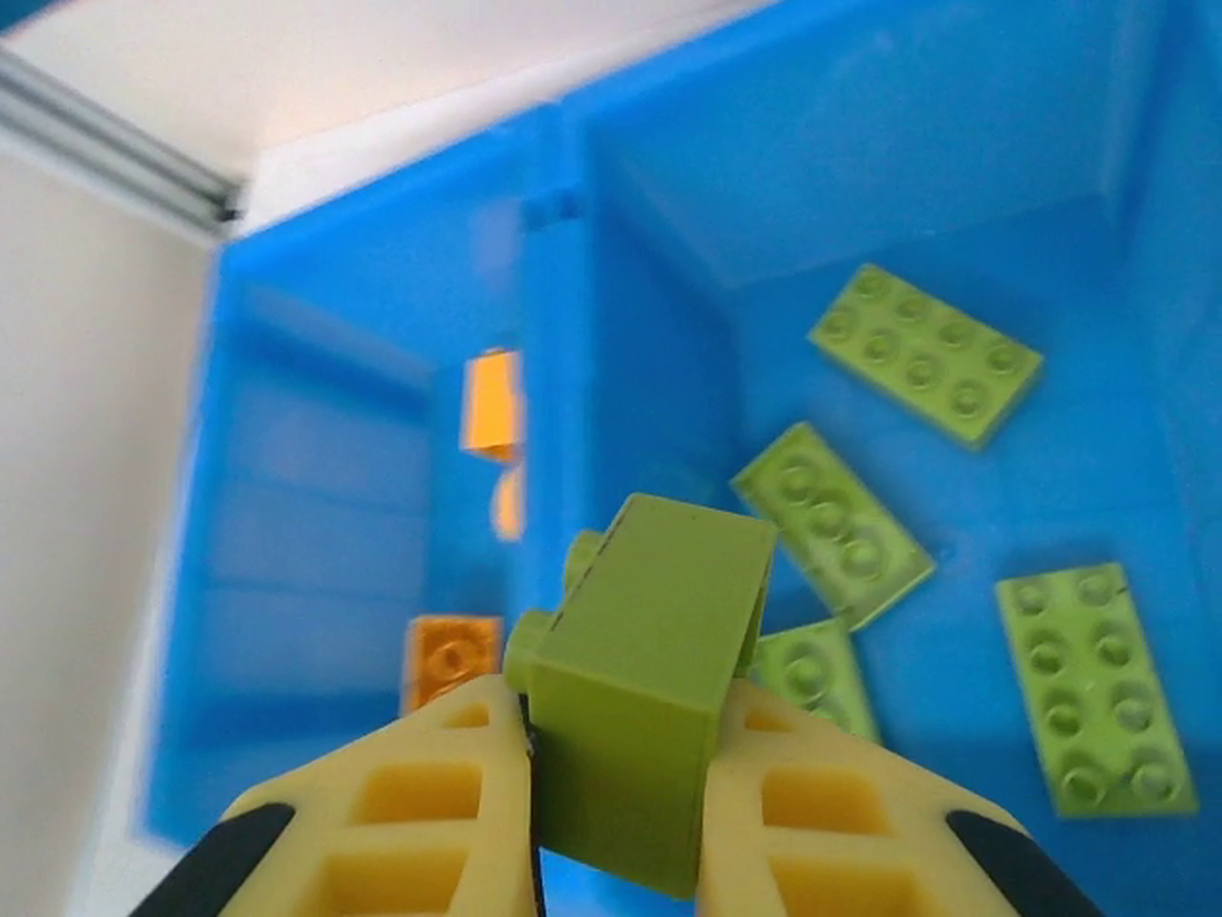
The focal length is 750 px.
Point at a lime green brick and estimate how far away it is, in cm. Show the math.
Position in the image: (863, 562)
Opposite edges: (764, 453), (896, 601)
Apparent size = √((896 − 764)² + (601 − 453)²) = 198 px
Actual size ≈ 6.3 cm
Distance = focal length × actual size ÷ apparent size = 750 × 6.3 ÷ 198 = 23.9 cm
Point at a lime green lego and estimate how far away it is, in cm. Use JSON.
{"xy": [1093, 692], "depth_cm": 20.1}
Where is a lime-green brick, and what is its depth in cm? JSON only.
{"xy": [804, 663], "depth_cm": 23.5}
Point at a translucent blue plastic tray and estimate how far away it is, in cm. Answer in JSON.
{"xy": [1016, 153], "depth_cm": 21.7}
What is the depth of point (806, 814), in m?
0.070
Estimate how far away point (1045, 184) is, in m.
0.229
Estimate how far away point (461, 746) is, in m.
0.074
